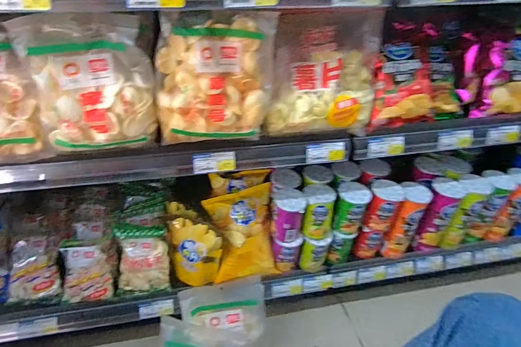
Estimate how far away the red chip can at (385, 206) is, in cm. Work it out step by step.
Opposite edges: (389, 180), (376, 231)
Real size parallel to the image plane ≈ 12.6 cm
Size in pixels = √((389 - 376)² + (231 - 180)²) = 53 px
Focal length ≈ 340 px
Distance = focal length · real size / size in pixels = 340 · 12.6 / 53 = 80.8 cm
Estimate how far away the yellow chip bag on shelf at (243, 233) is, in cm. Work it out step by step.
Opposite edges: (249, 187), (264, 277)
Real size parallel to the image plane ≈ 21.8 cm
Size in pixels = √((264 - 249)² + (277 - 187)²) = 91 px
Distance = focal length · real size / size in pixels = 340 · 21.8 / 91 = 81.5 cm
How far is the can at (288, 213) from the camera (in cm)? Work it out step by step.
Opposite edges: (288, 189), (288, 242)
Real size parallel to the image plane ≈ 12.4 cm
Size in pixels = 242 - 189 = 53 px
Distance = focal length · real size / size in pixels = 340 · 12.4 / 53 = 79.5 cm
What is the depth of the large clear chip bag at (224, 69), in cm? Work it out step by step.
Opposite edges: (216, 11), (216, 139)
Real size parallel to the image plane ≈ 20.9 cm
Size in pixels = 139 - 11 = 128 px
Distance = focal length · real size / size in pixels = 340 · 20.9 / 128 = 55.5 cm
